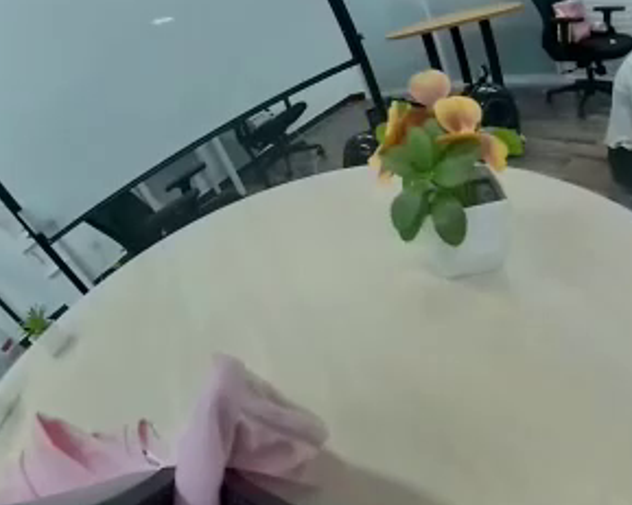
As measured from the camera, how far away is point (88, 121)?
0.818 meters

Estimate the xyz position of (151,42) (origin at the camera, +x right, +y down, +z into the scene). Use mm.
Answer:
(-411, -613, 798)

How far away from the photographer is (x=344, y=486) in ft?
0.570

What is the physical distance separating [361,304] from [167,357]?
21.5cm

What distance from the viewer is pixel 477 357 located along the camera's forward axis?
0.733 ft

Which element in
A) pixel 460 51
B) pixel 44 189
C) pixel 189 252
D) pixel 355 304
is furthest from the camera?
pixel 460 51

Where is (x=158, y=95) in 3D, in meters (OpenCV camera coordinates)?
(-0.425, -0.479, 0.867)

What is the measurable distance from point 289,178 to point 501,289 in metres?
2.664

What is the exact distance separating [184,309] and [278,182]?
252.0 cm

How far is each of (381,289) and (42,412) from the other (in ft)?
1.484

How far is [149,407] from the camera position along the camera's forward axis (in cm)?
26.8

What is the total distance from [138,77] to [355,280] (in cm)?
89.7

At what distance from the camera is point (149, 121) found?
88.8 centimetres

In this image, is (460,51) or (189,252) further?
(460,51)

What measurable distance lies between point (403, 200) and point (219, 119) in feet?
2.852

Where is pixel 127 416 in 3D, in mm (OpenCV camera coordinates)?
(-179, 162, 263)

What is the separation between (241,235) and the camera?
0.520 metres

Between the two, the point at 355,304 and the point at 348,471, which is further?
the point at 355,304

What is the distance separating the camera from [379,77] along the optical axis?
154.05 inches

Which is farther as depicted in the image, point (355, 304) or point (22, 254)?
point (22, 254)

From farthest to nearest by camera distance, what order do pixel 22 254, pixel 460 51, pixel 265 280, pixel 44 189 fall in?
pixel 460 51 > pixel 22 254 > pixel 44 189 > pixel 265 280

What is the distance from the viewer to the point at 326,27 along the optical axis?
3.098 ft

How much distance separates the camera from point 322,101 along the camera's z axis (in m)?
4.033
